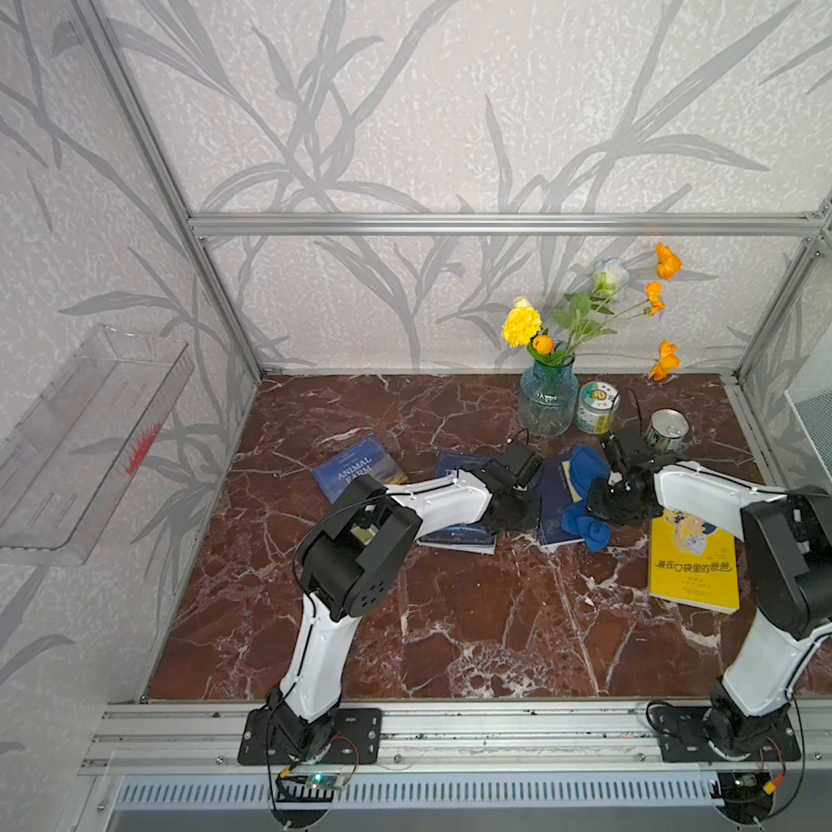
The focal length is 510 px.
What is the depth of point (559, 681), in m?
0.805
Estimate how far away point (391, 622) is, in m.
0.864
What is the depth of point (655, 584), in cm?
89.5
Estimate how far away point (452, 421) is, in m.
1.151
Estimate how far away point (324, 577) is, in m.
0.541
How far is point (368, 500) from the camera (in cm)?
55.2
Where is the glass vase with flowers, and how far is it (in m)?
(549, 393), 1.042 m
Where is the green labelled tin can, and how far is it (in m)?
(599, 399), 1.068 m
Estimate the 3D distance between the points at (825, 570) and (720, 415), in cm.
70.5
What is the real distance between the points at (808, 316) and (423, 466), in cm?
85.3
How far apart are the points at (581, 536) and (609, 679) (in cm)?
23.5
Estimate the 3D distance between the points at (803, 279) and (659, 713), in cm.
86.5
